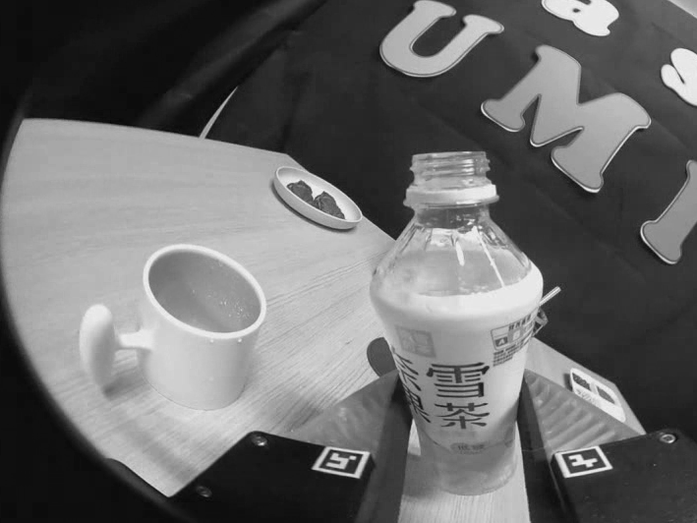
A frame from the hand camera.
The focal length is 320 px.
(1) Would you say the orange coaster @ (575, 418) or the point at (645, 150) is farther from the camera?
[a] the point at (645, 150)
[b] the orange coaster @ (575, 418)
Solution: a
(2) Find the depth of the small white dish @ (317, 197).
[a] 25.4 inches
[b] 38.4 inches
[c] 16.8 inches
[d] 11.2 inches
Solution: a
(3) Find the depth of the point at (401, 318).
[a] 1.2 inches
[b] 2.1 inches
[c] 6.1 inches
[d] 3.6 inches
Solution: d
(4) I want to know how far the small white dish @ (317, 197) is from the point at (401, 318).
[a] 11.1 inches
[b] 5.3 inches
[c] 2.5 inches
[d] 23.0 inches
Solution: d
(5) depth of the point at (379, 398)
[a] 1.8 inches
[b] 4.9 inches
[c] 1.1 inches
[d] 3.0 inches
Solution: b
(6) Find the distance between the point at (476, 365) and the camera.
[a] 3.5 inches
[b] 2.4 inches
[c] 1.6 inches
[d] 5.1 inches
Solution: a
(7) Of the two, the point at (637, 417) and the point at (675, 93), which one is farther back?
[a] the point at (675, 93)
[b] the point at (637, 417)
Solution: b
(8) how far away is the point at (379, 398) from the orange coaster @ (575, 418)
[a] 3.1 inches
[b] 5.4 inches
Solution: a
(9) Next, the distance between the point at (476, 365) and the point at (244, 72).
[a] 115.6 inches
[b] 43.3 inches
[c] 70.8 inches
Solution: b
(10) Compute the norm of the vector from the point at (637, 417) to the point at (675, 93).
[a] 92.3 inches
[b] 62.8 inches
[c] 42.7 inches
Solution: c
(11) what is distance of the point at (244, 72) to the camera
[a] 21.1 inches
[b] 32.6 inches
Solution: b
